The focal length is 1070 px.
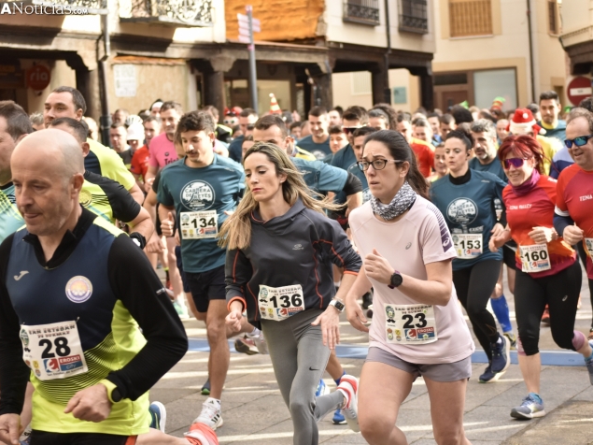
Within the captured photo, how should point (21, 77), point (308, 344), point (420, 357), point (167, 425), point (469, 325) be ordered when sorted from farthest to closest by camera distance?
1. point (21, 77)
2. point (469, 325)
3. point (167, 425)
4. point (308, 344)
5. point (420, 357)

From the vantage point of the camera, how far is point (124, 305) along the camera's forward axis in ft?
11.6

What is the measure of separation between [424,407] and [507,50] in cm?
3745

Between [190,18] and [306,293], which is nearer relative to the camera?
[306,293]

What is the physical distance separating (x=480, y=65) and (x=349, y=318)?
3917cm

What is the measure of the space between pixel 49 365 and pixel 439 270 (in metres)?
1.79

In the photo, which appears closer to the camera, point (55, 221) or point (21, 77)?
point (55, 221)

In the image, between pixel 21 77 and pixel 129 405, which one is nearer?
pixel 129 405

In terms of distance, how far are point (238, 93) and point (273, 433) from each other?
72.9 ft

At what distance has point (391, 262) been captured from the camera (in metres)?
4.75

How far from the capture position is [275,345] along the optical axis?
5.77 metres

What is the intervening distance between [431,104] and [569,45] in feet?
16.4

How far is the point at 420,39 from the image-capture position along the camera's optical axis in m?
33.1

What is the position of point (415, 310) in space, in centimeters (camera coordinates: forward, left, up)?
(472, -52, -39)

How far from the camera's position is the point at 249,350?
8.77 meters

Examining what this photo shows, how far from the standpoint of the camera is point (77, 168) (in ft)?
11.4

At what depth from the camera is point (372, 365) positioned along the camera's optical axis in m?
4.79

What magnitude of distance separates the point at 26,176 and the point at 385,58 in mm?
27874

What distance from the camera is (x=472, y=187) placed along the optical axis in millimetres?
7909

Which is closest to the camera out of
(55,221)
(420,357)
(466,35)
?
(55,221)

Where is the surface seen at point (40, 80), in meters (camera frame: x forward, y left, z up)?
(20.79, 4.96, 2.74)

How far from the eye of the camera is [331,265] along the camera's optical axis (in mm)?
5887

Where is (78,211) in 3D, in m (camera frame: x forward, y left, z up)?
(3.55, 0.72, 0.04)
